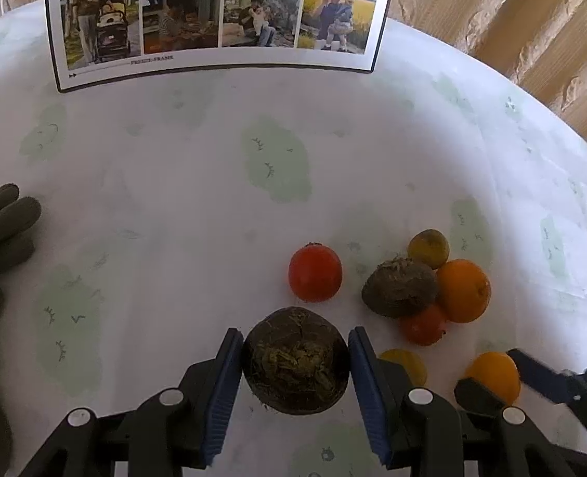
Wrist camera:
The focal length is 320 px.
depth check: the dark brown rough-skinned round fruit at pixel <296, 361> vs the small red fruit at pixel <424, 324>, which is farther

the small red fruit

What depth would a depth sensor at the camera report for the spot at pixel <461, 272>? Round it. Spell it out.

sixteen centimetres

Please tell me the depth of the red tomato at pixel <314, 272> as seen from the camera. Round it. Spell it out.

sixteen centimetres

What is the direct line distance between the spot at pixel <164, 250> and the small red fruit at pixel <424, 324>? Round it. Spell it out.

fifteen centimetres

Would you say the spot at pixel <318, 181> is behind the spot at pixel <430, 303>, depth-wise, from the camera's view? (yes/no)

yes

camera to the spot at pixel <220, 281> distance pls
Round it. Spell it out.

seventeen centimetres

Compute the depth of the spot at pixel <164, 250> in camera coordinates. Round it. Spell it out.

seventeen centimetres

